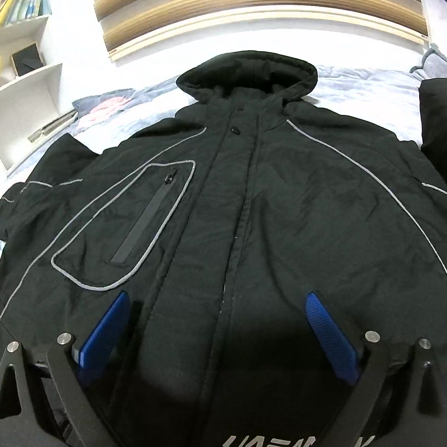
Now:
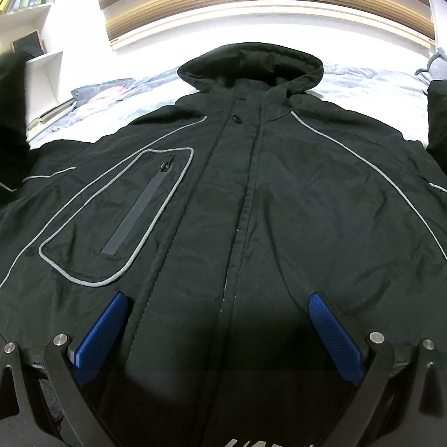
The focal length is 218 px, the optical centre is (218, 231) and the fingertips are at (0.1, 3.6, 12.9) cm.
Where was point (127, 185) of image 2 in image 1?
[134, 198]
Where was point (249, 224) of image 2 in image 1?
[246, 231]
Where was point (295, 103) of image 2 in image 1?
[290, 111]
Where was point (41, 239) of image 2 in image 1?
[52, 250]
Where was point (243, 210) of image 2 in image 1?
[240, 218]
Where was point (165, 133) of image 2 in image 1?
[167, 146]
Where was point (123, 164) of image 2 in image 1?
[128, 178]
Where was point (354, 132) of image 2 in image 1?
[348, 136]
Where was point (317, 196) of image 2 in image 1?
[312, 201]
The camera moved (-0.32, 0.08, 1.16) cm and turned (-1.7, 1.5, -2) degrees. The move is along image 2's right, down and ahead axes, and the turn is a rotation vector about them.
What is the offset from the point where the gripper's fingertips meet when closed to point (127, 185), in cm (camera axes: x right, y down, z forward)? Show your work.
Same point in image 1: (134, 198)
Lens distortion: small
Without the rotation = (134, 198) rotated by (1.7, -1.5, 2) degrees = (128, 188)
Disparity in y = 188 - 185 = 3 px, too small to triangulate
Estimated depth: about 19.0 cm
Right of the camera: about -8.6 cm
Down from the camera: about -4.3 cm
From the fingertips = (right, down, depth) - fingertips = (-8.6, -4.3, 19.0) - (0.1, 3.6, 12.9) = (-8.7, -7.9, 6.1) cm
Would closing now pinch that exact spot? no
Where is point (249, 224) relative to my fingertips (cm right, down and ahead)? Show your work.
Same point in image 1: (246, 231)
Lens distortion: small
Without the rotation = (246, 231) rotated by (1.7, -1.5, 2) degrees = (240, 225)
Disparity in x = 240 - 249 = -9 px, too small to triangulate
Estimated depth: about 13.5 cm
Right of the camera = (x - centre x) * depth / focal length = (249 - 218) * 13.5 / 218 = 1.9 cm
Down from the camera = (y - centre y) * depth / focal length = (224 - 231) * 13.5 / 218 = -0.4 cm
From the fingertips = (right, down, depth) - fingertips = (1.9, -0.4, 13.5) - (0.1, 3.6, 12.9) = (1.8, -4.0, 0.6) cm
Would closing now pinch that exact spot? no
